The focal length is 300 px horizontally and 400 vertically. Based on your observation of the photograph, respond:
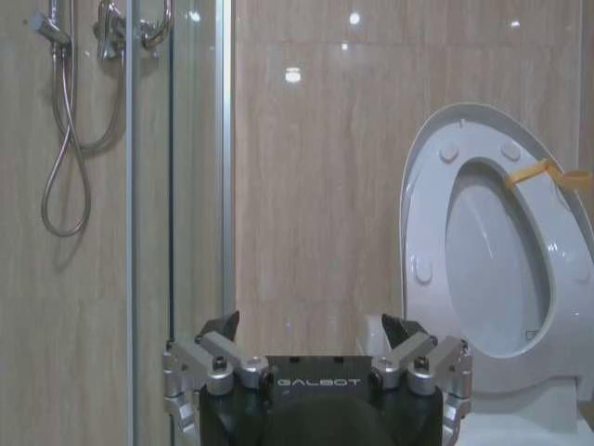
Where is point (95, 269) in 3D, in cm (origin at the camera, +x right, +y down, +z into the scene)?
(-59.3, 9.0, 88.0)

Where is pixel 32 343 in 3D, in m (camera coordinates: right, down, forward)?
(-0.756, 0.245, 0.862)

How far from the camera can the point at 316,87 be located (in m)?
0.898

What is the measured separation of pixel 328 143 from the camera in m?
0.896

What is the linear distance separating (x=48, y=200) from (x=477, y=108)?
3.835ft

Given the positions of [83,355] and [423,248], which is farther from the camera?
[83,355]

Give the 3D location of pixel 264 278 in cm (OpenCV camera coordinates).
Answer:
(-9.4, 10.6, 86.4)

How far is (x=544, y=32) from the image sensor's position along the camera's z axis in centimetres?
93.3

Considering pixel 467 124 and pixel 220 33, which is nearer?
pixel 467 124

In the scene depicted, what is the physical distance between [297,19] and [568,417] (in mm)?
942

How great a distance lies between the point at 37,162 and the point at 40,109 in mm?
119

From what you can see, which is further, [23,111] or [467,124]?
[23,111]

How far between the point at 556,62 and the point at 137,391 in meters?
1.291

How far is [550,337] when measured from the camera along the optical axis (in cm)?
52.5

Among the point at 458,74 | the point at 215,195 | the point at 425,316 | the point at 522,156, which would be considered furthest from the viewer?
the point at 458,74

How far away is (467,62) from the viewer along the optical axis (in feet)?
3.036

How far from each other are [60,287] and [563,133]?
1562 millimetres

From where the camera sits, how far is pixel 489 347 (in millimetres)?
602

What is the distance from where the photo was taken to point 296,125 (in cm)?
89.1

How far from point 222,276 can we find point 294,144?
351 mm

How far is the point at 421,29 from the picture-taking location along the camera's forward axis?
917mm

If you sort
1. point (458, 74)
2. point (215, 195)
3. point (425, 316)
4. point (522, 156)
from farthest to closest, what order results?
point (458, 74)
point (215, 195)
point (522, 156)
point (425, 316)

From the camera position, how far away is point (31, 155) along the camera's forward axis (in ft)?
2.908
